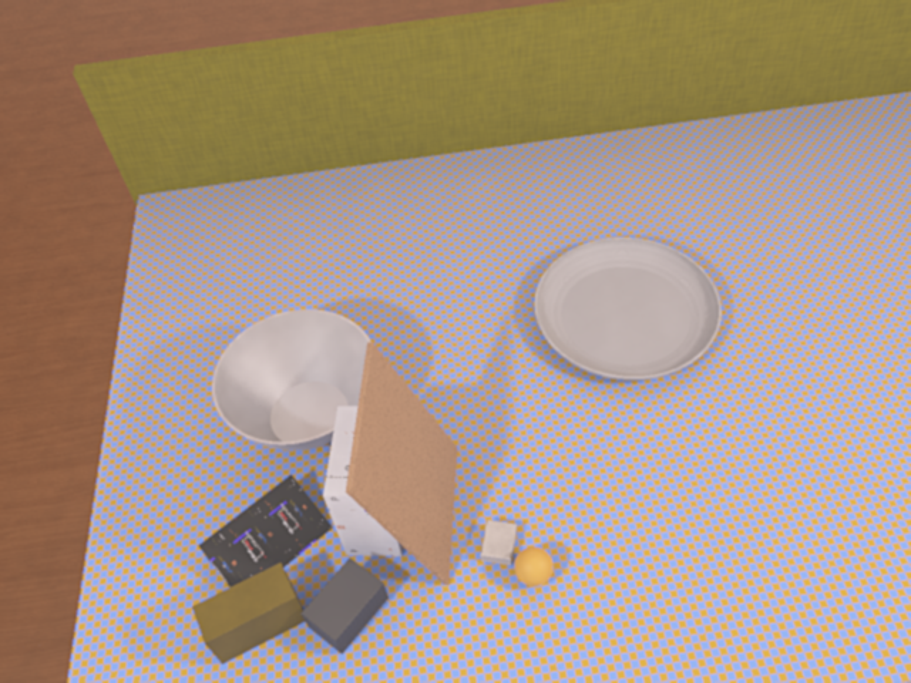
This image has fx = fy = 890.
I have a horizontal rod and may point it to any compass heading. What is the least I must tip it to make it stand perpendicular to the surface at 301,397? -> 90 degrees
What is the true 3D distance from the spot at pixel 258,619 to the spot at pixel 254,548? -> 4.4 inches
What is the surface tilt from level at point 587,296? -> 0 degrees
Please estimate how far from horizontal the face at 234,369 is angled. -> 66 degrees
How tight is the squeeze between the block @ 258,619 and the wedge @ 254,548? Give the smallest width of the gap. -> 0.5 inches
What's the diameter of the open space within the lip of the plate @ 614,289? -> 9.5 inches
